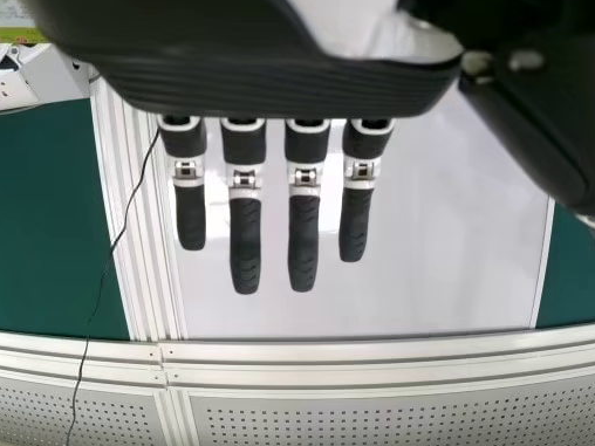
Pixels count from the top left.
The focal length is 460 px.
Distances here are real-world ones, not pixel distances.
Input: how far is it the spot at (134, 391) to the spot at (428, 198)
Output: 623 millimetres
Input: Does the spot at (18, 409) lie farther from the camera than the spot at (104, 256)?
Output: Yep
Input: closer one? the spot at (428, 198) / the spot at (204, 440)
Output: The spot at (428, 198)
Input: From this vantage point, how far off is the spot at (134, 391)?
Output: 792 millimetres
